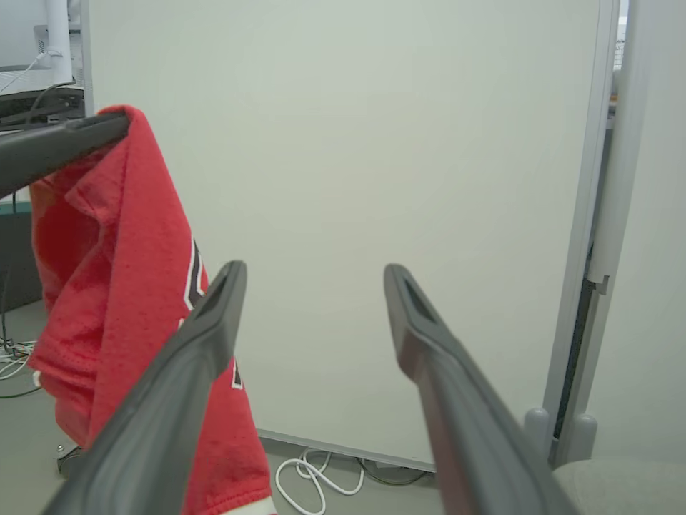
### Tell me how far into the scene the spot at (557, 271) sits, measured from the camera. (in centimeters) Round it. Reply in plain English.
Maybe 62 cm.

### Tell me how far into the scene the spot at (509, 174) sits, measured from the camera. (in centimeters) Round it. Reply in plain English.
Maybe 60 cm.

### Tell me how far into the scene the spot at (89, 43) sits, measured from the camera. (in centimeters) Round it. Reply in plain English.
Maybe 69 cm.

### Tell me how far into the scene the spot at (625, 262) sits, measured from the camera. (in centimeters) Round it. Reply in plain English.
Maybe 59 cm.

